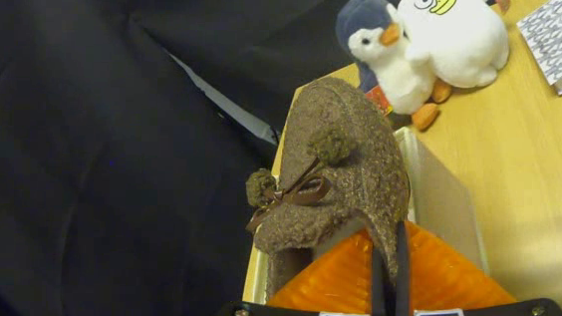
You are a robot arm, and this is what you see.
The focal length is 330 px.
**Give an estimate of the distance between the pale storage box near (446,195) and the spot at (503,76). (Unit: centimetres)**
~26.1 centimeters

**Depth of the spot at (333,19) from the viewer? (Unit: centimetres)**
~74.2 centimeters

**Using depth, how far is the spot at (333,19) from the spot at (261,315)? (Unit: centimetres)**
~80.4 centimeters

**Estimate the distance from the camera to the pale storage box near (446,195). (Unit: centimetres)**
~30.4 centimeters

